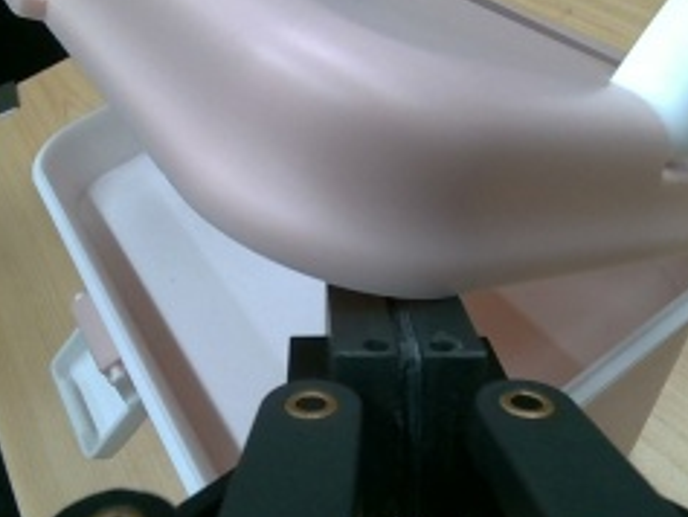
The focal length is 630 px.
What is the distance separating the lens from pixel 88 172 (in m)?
0.267

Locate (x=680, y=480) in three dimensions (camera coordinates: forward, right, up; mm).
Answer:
(257, 136, -90)

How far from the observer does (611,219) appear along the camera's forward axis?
3.96 inches

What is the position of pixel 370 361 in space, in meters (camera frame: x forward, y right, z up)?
(0.078, 0.003, -0.013)

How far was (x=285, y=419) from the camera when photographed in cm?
6.8

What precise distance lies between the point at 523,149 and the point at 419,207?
0.016 meters

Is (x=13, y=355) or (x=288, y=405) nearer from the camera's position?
(x=288, y=405)

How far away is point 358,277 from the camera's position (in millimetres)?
86

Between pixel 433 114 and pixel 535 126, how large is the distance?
16 mm

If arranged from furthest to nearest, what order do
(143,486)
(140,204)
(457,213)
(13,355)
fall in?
1. (13,355)
2. (143,486)
3. (140,204)
4. (457,213)

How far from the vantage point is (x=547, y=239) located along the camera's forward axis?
0.095 metres

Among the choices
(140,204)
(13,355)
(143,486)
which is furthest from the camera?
(13,355)

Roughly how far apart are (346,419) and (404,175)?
30 mm

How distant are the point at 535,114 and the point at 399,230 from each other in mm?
24

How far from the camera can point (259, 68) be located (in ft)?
0.263

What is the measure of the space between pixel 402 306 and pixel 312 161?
0.025 m

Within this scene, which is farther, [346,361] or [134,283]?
[134,283]

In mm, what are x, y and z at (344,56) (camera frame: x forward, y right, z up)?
(77, 0, 25)

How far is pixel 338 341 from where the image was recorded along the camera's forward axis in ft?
0.265

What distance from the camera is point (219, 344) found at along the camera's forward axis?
0.209 metres

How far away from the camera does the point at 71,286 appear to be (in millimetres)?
387

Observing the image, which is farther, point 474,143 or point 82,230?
point 82,230

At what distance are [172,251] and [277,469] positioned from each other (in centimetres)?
19.1
